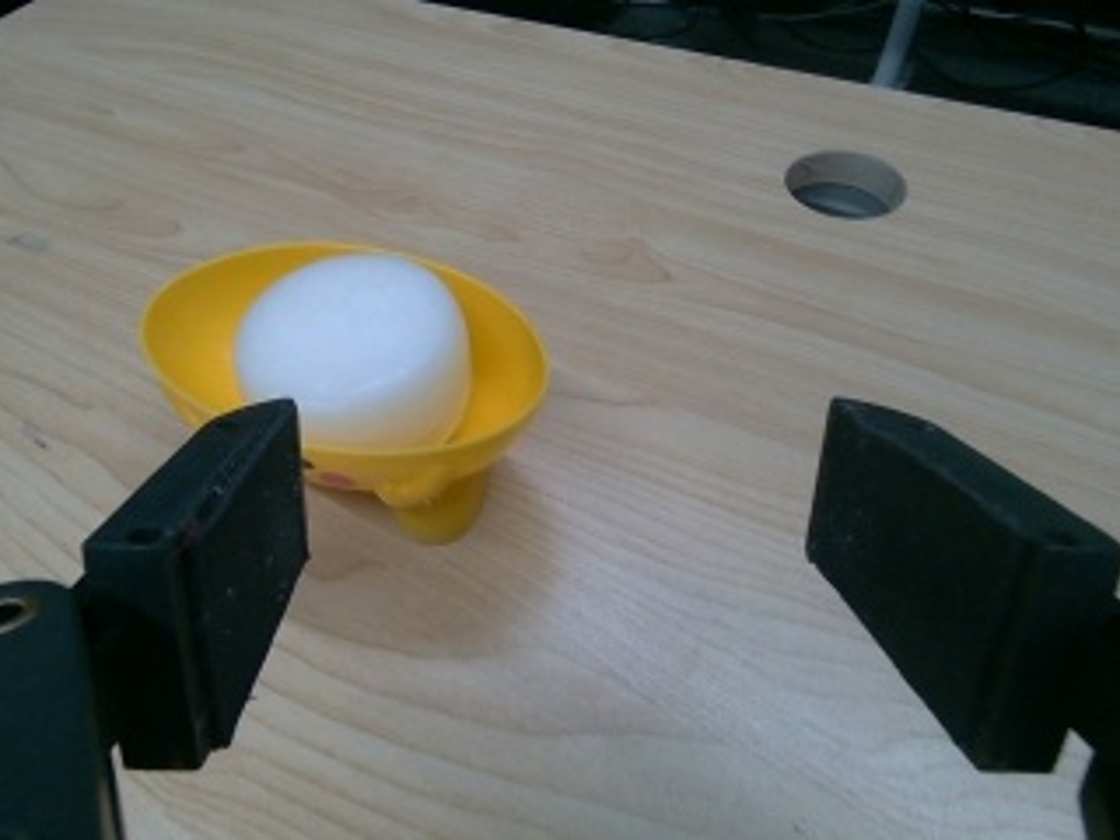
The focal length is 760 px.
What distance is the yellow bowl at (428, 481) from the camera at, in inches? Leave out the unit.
7.8
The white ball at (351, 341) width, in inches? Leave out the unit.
2.5
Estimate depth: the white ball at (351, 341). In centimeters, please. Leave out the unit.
20.3
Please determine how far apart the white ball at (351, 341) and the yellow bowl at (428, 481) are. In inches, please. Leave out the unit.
1.7
